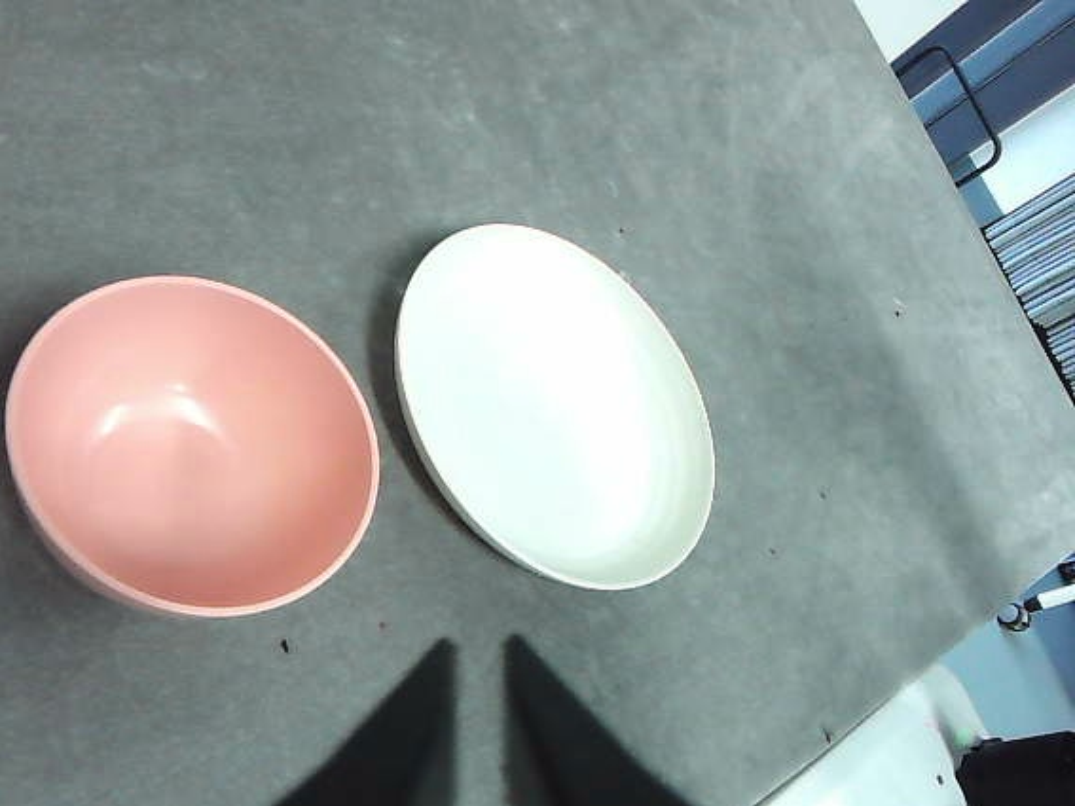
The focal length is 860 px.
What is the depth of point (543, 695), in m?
0.103
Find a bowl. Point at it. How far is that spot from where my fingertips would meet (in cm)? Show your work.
Where the fingertips would meet: pixel (489, 663), depth ≈ 12.3 cm
Bowl: pixel (192, 435), depth ≈ 33.6 cm
Ahead = object depth - fingertip depth = 33.6 - 12.3 = 21.3 cm
Right of the fingertips ≈ -11.4 cm
Down from the fingertips ≈ -3.8 cm
Distance = sqrt(ahead^2 + right^2 + down^2) = sqrt(21.3^2 + (-11.4)^2 + (-3.8)^2) = 24.5 cm
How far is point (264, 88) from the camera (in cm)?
43.4
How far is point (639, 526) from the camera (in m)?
0.456
